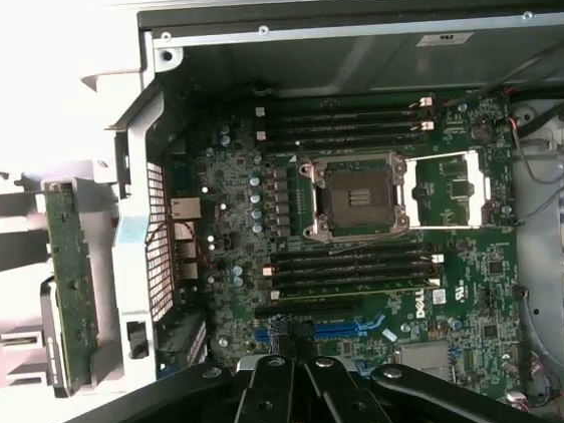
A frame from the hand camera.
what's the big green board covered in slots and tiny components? a computer motherboard
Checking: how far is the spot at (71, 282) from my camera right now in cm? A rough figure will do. 30 cm.
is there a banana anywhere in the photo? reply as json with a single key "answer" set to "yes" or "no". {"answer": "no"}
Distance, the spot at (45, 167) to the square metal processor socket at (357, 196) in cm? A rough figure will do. 29 cm.
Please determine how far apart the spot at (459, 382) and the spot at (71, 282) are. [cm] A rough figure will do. 35 cm.
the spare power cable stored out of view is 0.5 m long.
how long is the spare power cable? the spare power cable is 0.5 m long.
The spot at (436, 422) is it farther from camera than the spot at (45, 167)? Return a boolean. False
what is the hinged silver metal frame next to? the silver metal frame is next to the cpu socket on the motherboard.
